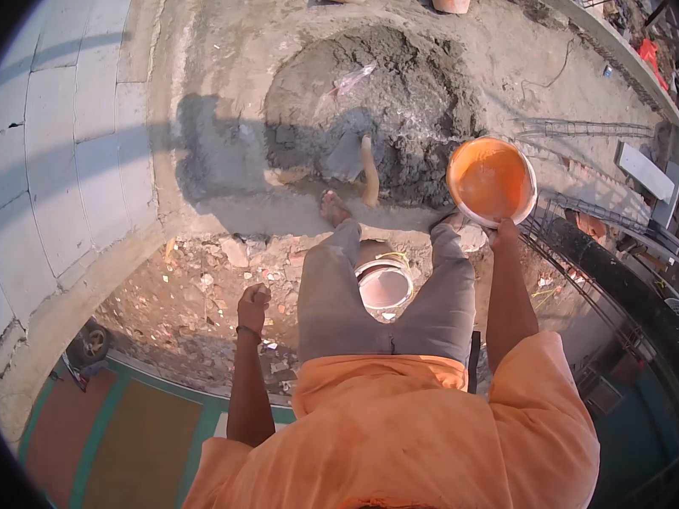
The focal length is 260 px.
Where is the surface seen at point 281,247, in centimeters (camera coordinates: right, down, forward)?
(-31.0, -3.5, 136.2)

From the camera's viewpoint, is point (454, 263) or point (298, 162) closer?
point (454, 263)

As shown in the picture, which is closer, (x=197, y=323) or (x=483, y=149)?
(x=483, y=149)

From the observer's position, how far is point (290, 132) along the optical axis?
43.18 inches

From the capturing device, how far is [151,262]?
4.735 ft

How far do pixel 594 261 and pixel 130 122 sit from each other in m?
2.177

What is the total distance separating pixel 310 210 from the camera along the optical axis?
1.091 metres

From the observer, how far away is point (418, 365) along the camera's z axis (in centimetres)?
45.2

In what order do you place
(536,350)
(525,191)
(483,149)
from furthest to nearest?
(483,149), (525,191), (536,350)

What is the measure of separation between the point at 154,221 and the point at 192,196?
0.248m

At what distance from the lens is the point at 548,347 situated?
23.3 cm

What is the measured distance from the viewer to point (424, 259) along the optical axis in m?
1.362

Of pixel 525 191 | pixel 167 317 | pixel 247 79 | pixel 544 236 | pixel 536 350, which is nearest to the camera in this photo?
pixel 536 350

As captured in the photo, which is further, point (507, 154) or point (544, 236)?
point (544, 236)

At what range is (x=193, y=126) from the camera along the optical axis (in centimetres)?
96.6

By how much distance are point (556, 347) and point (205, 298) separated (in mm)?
1809

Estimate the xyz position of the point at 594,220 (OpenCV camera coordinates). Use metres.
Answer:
(1.644, -0.211, 1.055)

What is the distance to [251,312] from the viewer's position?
0.520 metres

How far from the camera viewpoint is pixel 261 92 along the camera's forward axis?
0.939 metres

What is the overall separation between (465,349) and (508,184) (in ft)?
1.624

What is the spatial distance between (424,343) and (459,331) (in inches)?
3.68

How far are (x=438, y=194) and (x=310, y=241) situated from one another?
65.4 cm

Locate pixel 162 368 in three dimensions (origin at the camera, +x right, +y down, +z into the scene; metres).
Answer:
(-1.843, 1.176, 2.031)
